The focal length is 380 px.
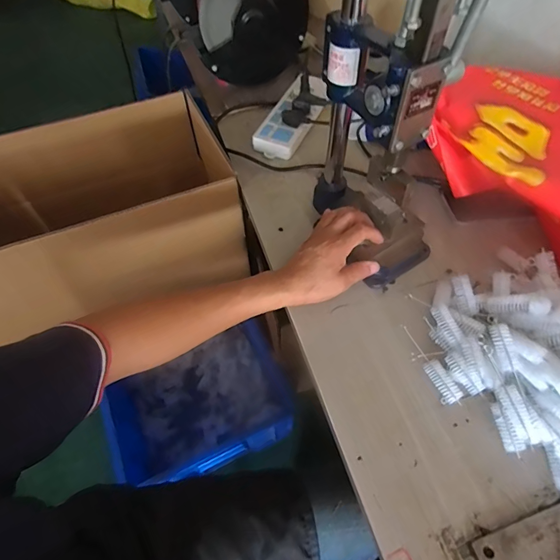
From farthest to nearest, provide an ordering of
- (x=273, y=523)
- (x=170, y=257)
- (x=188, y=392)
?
1. (x=188, y=392)
2. (x=170, y=257)
3. (x=273, y=523)

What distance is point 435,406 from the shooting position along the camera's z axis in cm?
44.4

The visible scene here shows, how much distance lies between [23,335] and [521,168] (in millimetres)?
847

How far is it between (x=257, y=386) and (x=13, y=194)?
772 mm

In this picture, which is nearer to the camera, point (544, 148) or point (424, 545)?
point (424, 545)

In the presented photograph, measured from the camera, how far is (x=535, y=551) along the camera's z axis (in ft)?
1.166

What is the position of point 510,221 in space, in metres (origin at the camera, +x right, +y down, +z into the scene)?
(0.374, -0.095, 0.613)

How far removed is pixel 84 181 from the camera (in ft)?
2.839

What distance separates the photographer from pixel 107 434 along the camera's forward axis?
42.43 inches

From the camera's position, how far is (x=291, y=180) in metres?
0.673

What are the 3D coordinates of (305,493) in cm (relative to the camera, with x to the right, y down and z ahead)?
(3.4, 28.8, 51.1)

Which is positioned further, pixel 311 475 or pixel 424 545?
pixel 311 475

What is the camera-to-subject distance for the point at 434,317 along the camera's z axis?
481 millimetres

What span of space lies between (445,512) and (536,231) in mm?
448

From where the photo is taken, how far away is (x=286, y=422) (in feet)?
3.122

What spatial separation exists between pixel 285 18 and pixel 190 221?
0.470 m

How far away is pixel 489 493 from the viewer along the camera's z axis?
39.4cm

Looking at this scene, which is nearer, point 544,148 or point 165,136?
point 544,148

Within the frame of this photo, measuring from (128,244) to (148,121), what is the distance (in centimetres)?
32.6

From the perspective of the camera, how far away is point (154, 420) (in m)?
1.099

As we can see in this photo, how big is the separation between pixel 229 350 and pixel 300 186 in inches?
25.47

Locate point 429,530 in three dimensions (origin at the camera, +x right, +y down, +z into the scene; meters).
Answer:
(0.148, 0.248, 0.374)

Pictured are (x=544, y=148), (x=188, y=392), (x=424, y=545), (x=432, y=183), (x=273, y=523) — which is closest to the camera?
(x=424, y=545)
